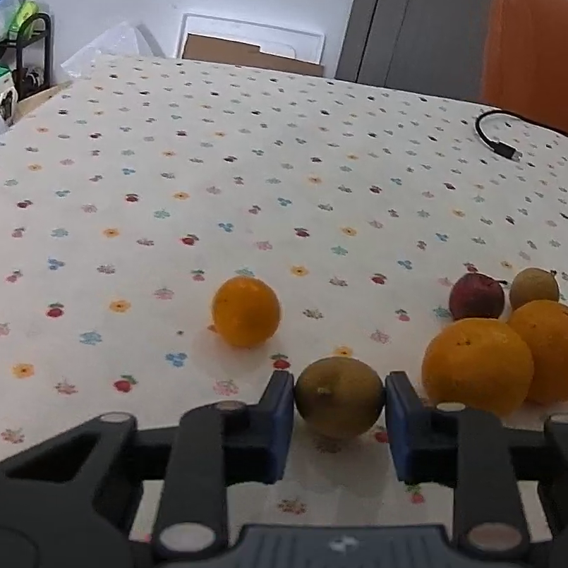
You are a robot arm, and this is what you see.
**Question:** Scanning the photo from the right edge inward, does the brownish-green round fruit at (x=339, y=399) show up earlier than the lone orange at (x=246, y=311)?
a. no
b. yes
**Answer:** b.

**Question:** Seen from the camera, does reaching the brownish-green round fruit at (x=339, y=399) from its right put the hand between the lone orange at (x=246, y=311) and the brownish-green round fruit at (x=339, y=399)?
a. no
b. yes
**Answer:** a.

